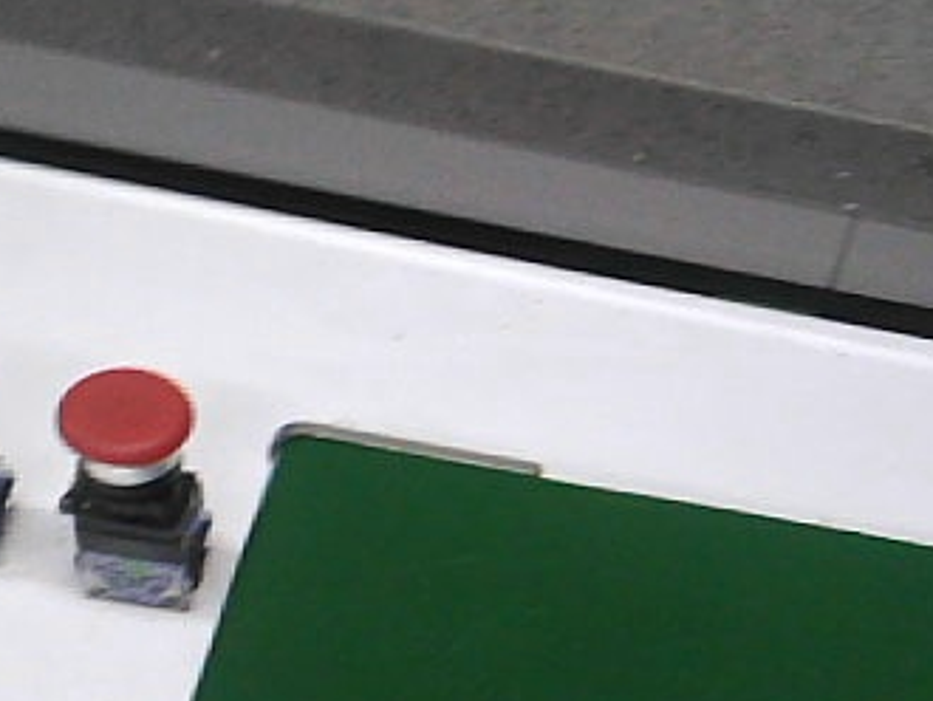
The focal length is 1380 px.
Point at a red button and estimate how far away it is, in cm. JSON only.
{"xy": [125, 419], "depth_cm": 39.7}
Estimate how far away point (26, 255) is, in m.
0.547
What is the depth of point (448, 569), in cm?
38.6
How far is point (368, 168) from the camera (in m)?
0.570
